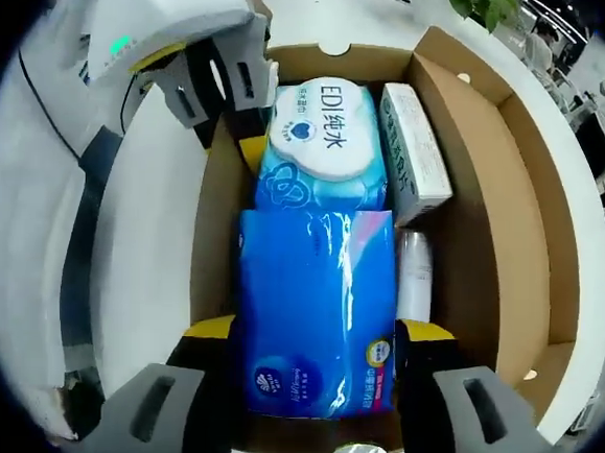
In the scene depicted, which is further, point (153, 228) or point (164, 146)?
point (164, 146)

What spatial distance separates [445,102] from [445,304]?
14.2 centimetres

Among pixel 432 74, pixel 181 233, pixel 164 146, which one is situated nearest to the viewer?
pixel 432 74

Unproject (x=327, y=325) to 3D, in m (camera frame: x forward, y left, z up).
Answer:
(0.107, -0.013, -0.052)

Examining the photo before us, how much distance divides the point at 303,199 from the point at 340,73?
0.136 meters

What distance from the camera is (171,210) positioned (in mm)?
201

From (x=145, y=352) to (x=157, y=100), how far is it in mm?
371

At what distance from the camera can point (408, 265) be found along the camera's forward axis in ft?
0.473

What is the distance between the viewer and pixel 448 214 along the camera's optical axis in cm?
12.3

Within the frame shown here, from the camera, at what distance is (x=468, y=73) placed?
14.1cm

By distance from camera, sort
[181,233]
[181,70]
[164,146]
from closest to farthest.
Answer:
[181,70] < [181,233] < [164,146]

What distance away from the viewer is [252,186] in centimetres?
17.6

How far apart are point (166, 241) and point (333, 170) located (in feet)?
0.569

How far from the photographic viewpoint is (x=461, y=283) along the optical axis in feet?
0.347

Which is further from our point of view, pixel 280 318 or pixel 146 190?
pixel 146 190

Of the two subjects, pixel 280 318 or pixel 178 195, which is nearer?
pixel 280 318

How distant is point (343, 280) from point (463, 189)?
9.3 centimetres

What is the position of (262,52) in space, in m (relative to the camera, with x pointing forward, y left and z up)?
(0.095, 0.023, 0.098)

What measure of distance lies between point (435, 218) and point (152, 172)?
11.77 inches

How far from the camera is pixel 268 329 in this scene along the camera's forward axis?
0.109 m

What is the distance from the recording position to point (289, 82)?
18.3 cm

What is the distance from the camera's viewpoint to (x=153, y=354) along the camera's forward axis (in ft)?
0.513

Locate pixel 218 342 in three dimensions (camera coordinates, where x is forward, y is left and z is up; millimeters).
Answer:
(79, 36, -49)
